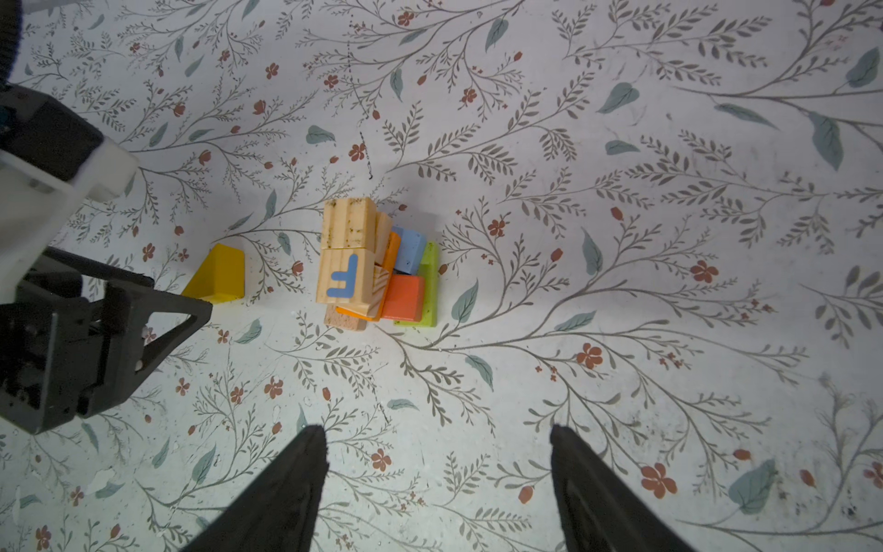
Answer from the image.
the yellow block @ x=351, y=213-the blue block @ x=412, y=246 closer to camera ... the yellow block
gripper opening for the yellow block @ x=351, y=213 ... 3.2 cm
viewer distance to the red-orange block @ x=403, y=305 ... 21.2 cm
